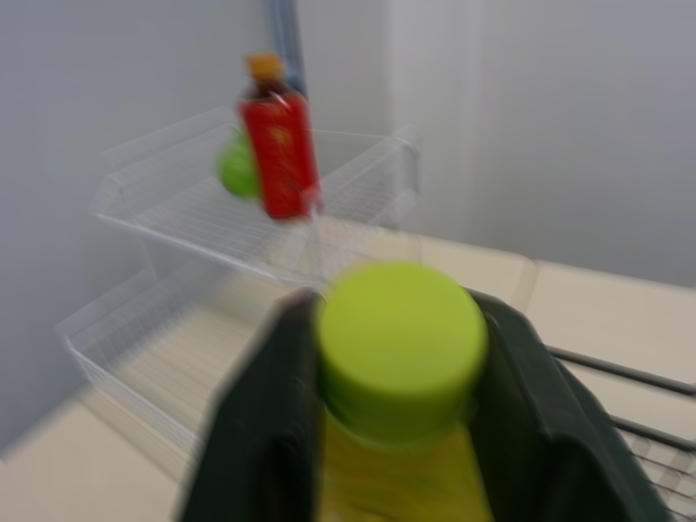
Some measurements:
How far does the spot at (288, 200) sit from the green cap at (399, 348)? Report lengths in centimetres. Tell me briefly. Approximately 35.7 centimeters.
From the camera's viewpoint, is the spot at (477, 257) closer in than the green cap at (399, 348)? no
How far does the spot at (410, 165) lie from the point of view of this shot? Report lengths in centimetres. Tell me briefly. Somewhere near 43.6 centimeters.
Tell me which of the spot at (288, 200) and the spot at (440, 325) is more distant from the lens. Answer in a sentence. The spot at (288, 200) lies farther out.
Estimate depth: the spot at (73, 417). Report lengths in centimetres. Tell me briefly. Roughly 44.8 centimeters from the viewpoint.
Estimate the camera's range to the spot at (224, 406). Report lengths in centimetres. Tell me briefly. 6.4 centimeters, roughly.
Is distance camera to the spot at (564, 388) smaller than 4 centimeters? no
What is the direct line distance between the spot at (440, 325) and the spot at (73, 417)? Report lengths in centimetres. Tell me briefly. Straight line: 50.8 centimeters.
